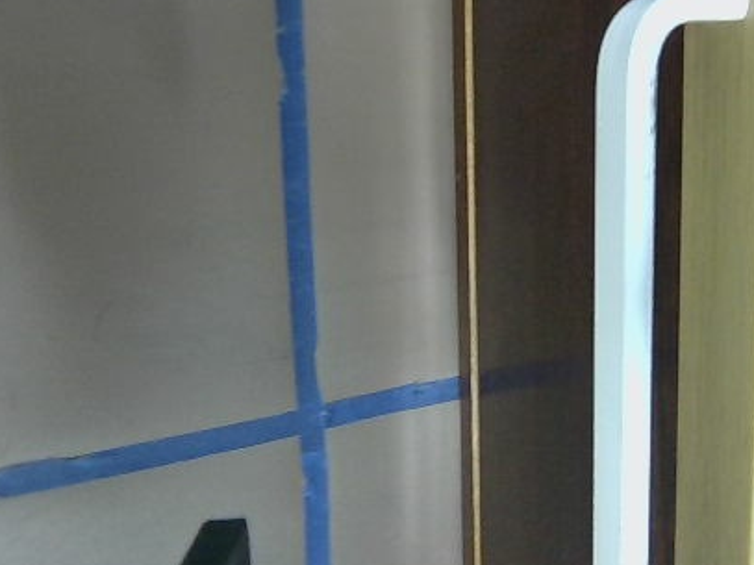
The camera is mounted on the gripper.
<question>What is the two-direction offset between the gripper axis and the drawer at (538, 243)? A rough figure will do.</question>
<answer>Move the gripper 0.02 meters to the right and 0.04 meters up.</answer>
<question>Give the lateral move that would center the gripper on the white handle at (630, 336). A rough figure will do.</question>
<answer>About 0.03 meters to the right.</answer>
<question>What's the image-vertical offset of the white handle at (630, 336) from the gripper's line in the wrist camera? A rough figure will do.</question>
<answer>Roughly 0.03 meters up.</answer>
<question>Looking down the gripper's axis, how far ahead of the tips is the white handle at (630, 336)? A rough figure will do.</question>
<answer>About 0.03 meters.</answer>
